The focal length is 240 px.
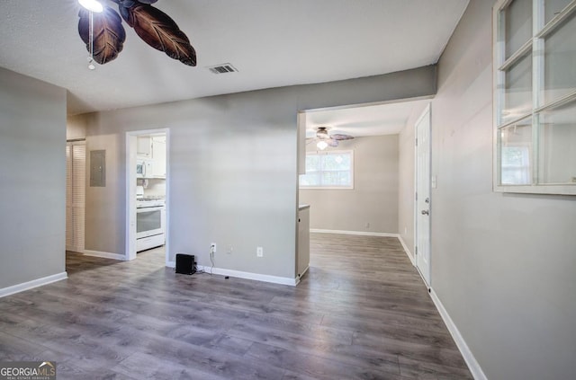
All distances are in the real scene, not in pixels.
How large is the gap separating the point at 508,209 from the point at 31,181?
4637mm

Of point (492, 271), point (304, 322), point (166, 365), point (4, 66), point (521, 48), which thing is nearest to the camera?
point (521, 48)

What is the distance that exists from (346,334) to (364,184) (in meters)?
4.76

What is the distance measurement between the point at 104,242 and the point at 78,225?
2.61 ft

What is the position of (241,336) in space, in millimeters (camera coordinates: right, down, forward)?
(-387, 1226, 1981)

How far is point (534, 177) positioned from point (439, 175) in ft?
4.90

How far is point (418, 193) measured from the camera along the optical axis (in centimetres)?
352

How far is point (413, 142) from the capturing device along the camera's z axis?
3.89 m

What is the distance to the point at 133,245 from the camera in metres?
4.05

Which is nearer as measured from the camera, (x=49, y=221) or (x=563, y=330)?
(x=563, y=330)

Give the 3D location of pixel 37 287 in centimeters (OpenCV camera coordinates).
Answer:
(-307, 120, 290)

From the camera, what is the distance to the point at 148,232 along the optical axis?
4.55 metres

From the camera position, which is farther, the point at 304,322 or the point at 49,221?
the point at 49,221

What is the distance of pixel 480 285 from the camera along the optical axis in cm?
152

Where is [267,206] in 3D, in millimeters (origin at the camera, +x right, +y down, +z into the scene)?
(-272, 217, 3182)

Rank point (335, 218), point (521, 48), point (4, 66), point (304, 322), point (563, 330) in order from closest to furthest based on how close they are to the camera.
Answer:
point (563, 330) < point (521, 48) < point (304, 322) < point (4, 66) < point (335, 218)

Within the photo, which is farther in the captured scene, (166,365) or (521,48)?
(166,365)

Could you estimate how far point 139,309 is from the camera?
2406 millimetres

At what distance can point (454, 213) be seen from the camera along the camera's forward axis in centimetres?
200

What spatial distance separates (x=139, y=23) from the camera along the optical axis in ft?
4.81

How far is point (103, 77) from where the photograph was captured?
2.88 meters

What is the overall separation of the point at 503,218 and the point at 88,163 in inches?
223

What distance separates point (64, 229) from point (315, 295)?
3.51m
